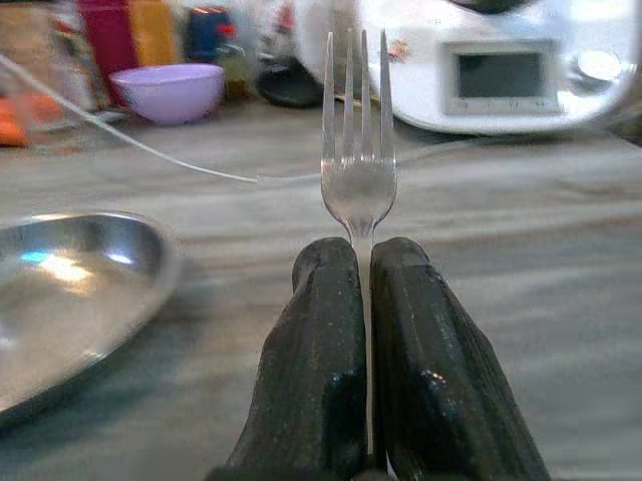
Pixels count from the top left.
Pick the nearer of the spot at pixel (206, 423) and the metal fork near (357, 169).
The metal fork near (357, 169)
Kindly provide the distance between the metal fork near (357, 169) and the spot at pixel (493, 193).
22.3 centimetres
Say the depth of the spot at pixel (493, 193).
31.2 centimetres
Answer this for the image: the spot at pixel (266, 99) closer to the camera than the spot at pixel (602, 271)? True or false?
False
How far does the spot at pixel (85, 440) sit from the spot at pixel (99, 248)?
11.3 centimetres
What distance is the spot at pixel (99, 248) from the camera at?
22.9 centimetres
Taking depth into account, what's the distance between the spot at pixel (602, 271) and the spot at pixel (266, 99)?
53.0 centimetres
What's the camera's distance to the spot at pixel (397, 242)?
9.3 centimetres
